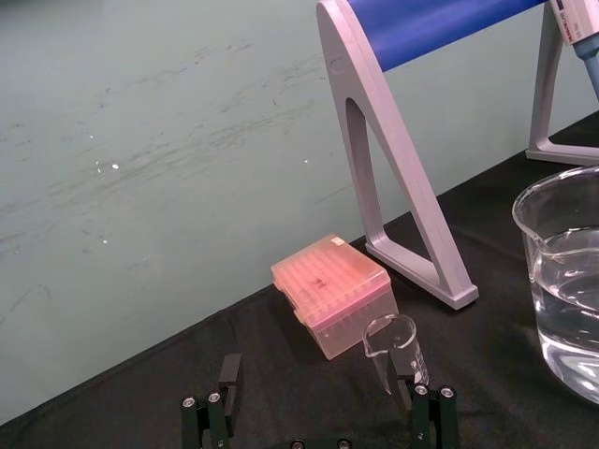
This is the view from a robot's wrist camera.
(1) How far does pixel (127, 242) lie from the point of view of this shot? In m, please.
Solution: around 0.633 m
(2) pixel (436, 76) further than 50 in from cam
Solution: no
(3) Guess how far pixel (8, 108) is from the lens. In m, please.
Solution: around 0.519 m
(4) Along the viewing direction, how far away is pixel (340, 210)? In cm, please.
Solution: around 74.3 cm
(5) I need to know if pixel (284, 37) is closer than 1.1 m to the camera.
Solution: yes
